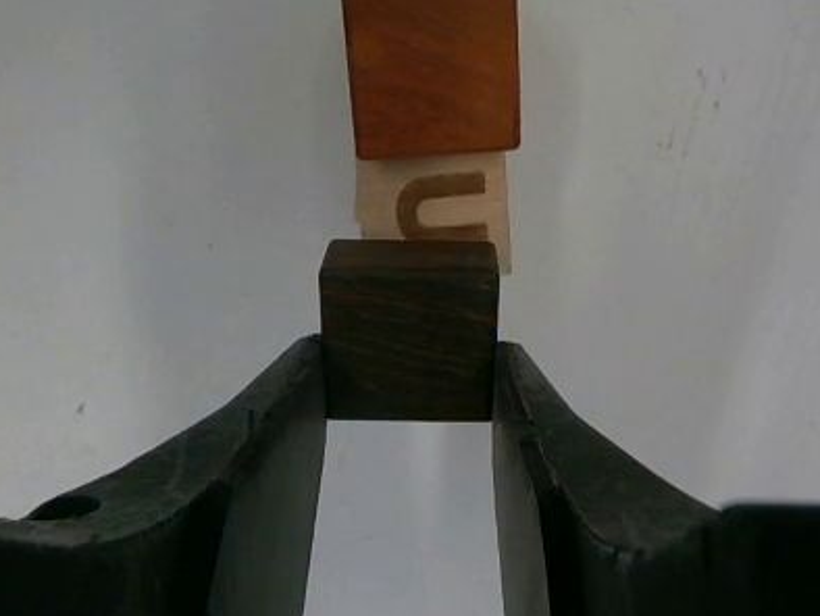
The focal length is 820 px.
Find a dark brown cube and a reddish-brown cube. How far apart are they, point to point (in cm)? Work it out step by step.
Dark brown cube: at (408, 331), depth ≈ 14.1 cm
Reddish-brown cube: at (429, 67), depth ≈ 14.1 cm
Difference in the image plane ≈ 4.6 cm
Depth difference = 14.1 − 14.1 = 0.0 cm
Total distance = √(difference in the image plane² + depth difference²) = √(4.6² + 0.0²) = 4.6 cm
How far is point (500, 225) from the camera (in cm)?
16.7
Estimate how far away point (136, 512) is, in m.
0.07
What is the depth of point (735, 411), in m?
0.29
